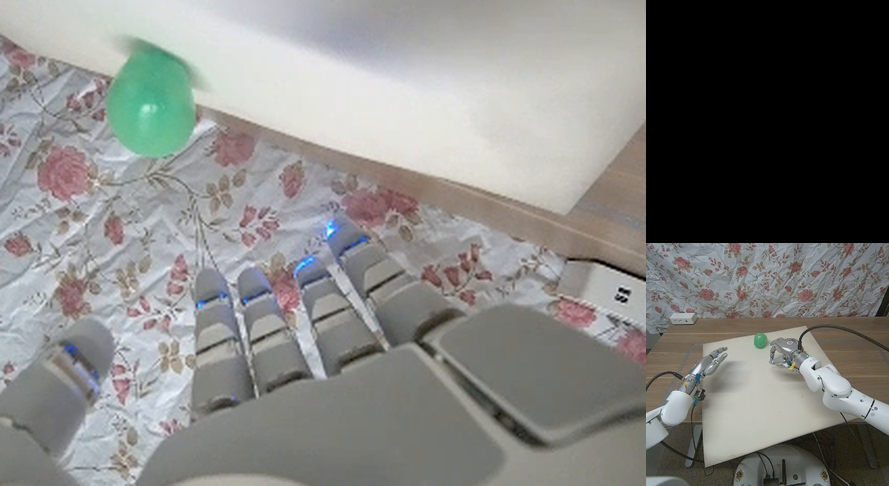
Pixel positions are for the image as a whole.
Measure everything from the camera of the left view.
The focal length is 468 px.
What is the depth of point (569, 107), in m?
0.185
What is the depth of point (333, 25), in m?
0.199
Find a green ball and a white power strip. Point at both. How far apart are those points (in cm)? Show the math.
Green ball: at (151, 94), depth ≈ 34.1 cm
White power strip: at (630, 303), depth ≈ 51.6 cm
Gap across the image ≈ 50.8 cm
Depth gap = 51.6 − 34.1 = 17.5 cm
Total distance = √(gap across the image² + depth gap²) = √(50.8² + 17.5²) = 53.7 cm
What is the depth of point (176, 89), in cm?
35.2
